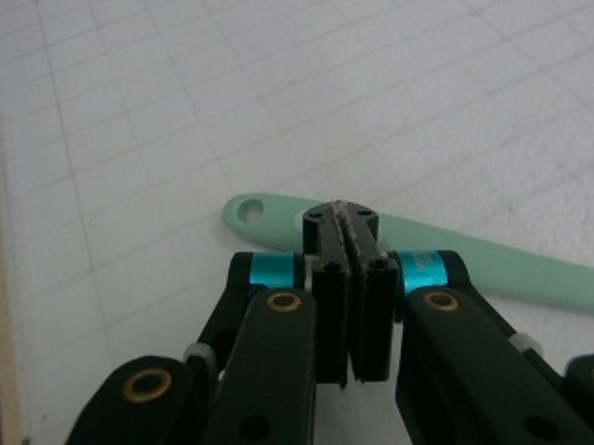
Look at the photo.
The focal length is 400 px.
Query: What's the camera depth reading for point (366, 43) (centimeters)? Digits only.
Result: 15.8
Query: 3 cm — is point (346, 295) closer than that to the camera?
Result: No
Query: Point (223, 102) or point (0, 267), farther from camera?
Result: point (223, 102)
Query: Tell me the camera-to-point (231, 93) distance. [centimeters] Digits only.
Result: 15.1
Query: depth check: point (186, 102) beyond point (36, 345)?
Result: Yes
